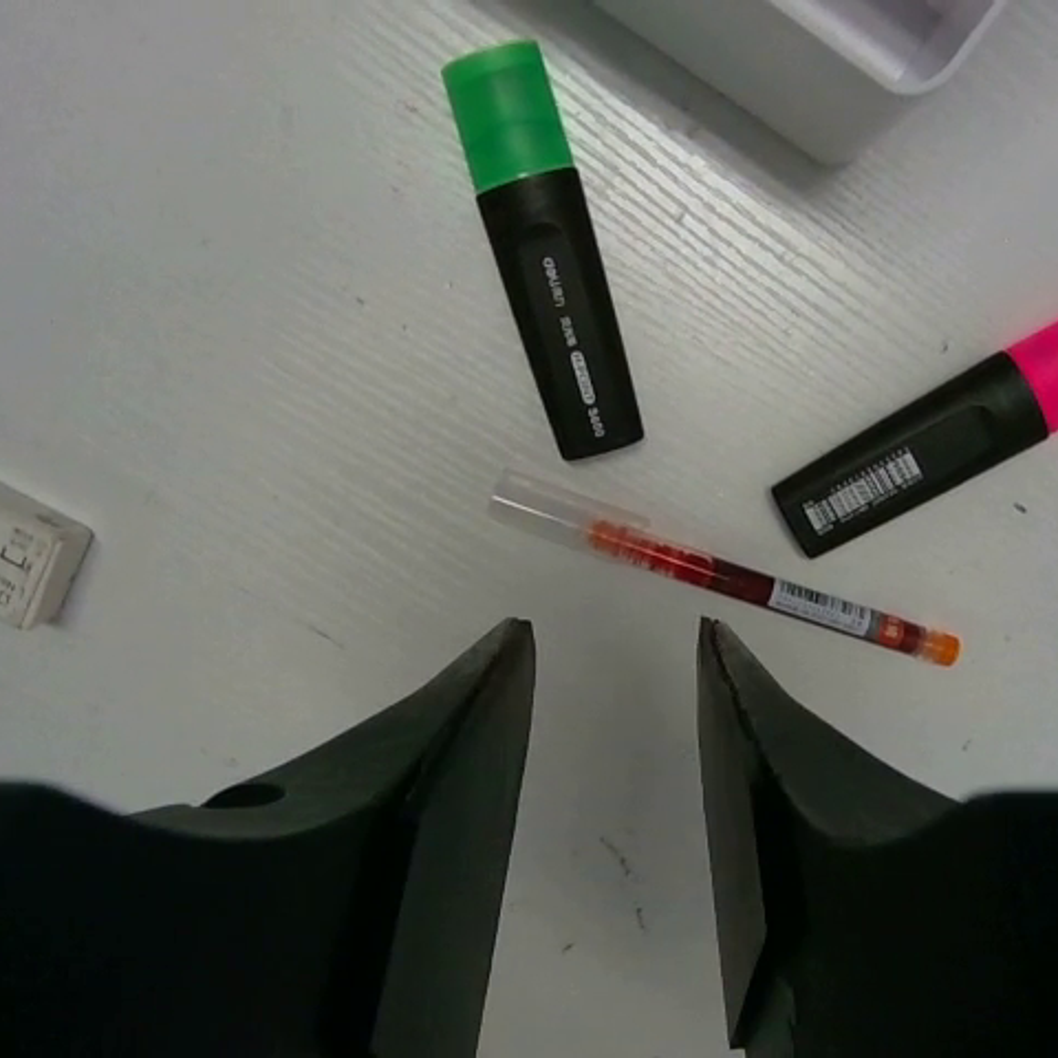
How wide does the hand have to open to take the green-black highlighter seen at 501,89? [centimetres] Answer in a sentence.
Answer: The width across the green-black highlighter seen at 501,89 works out to 2.6 cm.
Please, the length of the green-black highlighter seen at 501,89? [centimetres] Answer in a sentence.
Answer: Measured along its longest side, the green-black highlighter seen at 501,89 is about 10.4 cm.
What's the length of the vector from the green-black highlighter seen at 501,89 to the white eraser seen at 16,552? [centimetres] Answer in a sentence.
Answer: The real-world distance between the green-black highlighter seen at 501,89 and the white eraser seen at 16,552 is approximately 18.2 cm.
